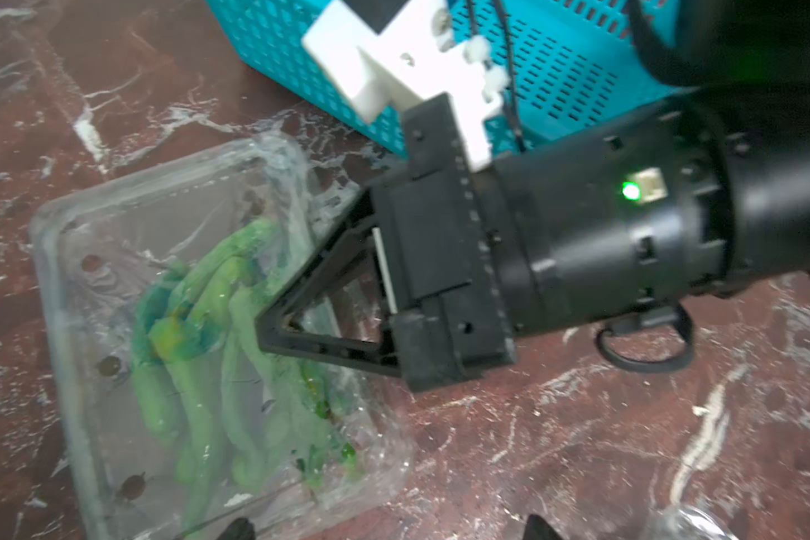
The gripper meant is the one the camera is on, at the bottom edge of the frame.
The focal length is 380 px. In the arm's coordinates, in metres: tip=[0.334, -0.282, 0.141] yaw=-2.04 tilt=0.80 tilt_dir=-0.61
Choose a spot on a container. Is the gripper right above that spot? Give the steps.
Container: at (162, 524)
Going straight down, the gripper lands at: (355, 488)
Error right in the image ≈ -0.101 m
Error up in the image ≈ -0.015 m
Image right, in the arm's axes = (cos(yaw), sin(yaw)) = (cos(-2.04), sin(-2.04)) = (-0.452, -0.892)
Image up, in the arm's axes = (-sin(yaw), cos(yaw)) = (0.892, -0.452)
Move = error right * image right + error up * image up = -0.101 * (-0.452, -0.892) + (-0.015) * (0.892, -0.452) = (0.032, 0.097) m
Goal = tip + move = (0.334, -0.282) + (0.032, 0.097) = (0.366, -0.185) m
Length of the move = sqrt(0.032^2 + 0.097^2) = 0.102 m
Lined up (within 0.02 m)? 0.102 >= 0.02, so no
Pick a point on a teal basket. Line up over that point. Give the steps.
Teal basket: at (583, 77)
Going straight down, the gripper lands at: (355, 488)
Error right in the image ≈ 0.187 m
Error up in the image ≈ 0.301 m
Image right, in the arm's axes = (cos(yaw), sin(yaw)) = (cos(-2.04), sin(-2.04)) = (-0.452, -0.892)
Image up, in the arm's axes = (-sin(yaw), cos(yaw)) = (0.892, -0.452)
Move = error right * image right + error up * image up = 0.187 * (-0.452, -0.892) + 0.301 * (0.892, -0.452) = (0.184, -0.303) m
Goal = tip + move = (0.334, -0.282) + (0.184, -0.303) = (0.518, -0.585) m
Length of the move = sqrt(0.184^2 + (-0.303)^2) = 0.354 m
Lined up to begin with (within 0.02 m)? 0.354 >= 0.02, so no
